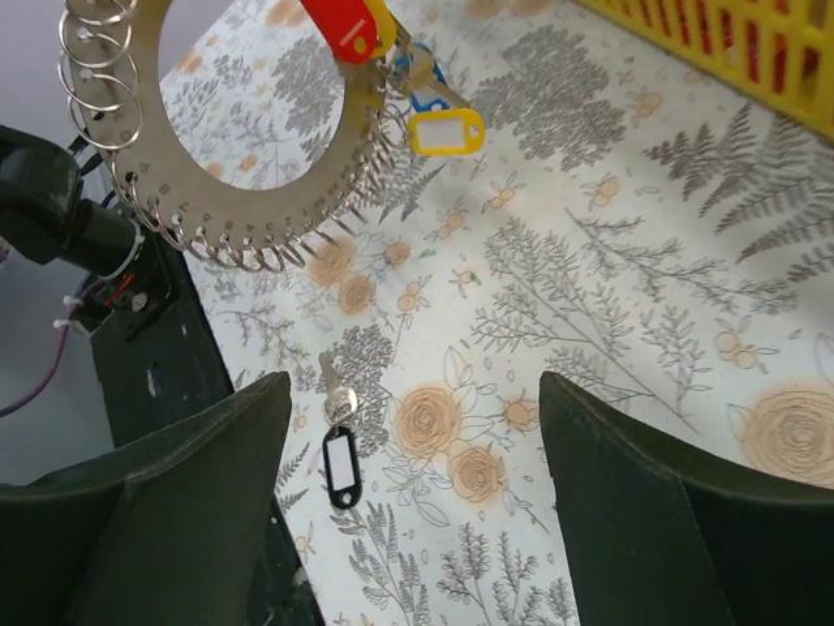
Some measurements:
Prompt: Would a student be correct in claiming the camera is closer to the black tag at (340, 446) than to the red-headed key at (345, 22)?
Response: no

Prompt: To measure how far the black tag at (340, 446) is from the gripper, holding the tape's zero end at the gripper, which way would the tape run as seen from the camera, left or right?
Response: left

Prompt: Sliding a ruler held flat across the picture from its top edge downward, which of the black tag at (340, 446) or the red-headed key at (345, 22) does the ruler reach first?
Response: the red-headed key

